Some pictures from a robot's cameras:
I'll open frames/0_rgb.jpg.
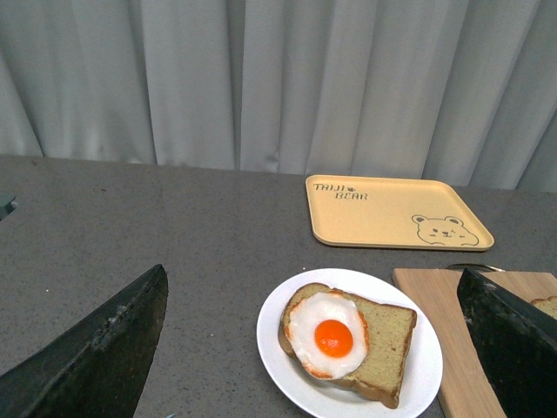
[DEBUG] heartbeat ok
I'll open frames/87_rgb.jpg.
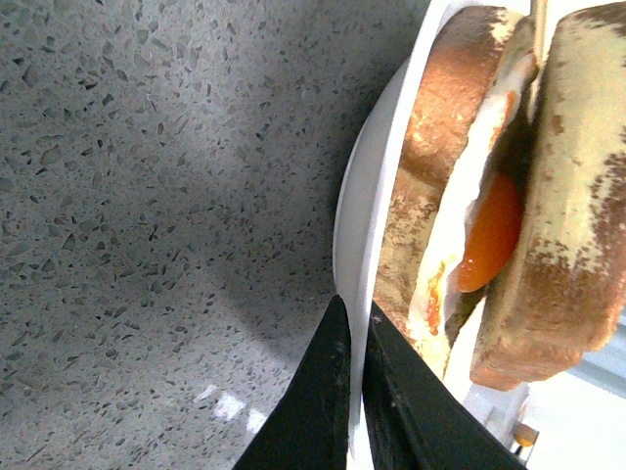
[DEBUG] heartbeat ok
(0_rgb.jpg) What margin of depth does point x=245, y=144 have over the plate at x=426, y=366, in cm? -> around 37.2 cm
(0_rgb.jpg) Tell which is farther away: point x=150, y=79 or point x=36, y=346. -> point x=150, y=79
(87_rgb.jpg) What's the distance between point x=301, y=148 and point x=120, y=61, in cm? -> around 5.7 cm
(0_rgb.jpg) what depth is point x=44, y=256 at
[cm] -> around 50.3 cm
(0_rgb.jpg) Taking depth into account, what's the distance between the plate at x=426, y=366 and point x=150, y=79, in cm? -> around 65.2 cm
